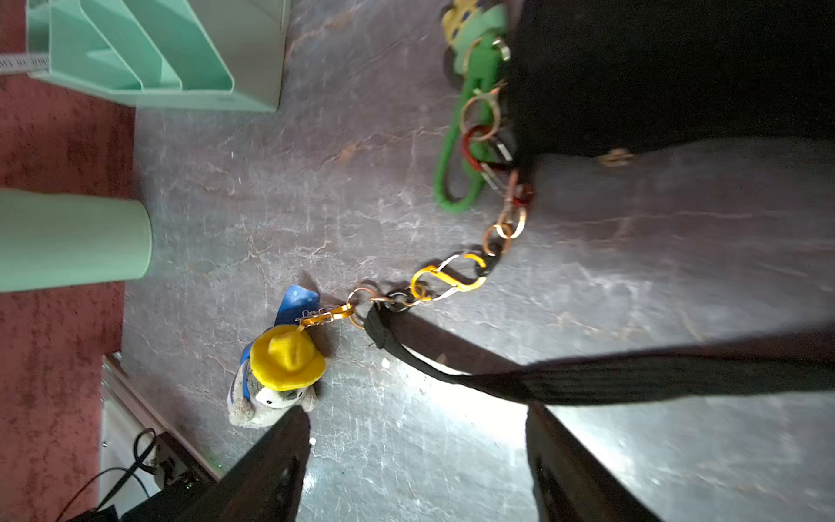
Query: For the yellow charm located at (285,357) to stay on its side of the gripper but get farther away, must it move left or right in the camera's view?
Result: Left.
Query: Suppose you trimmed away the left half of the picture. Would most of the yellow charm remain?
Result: No.
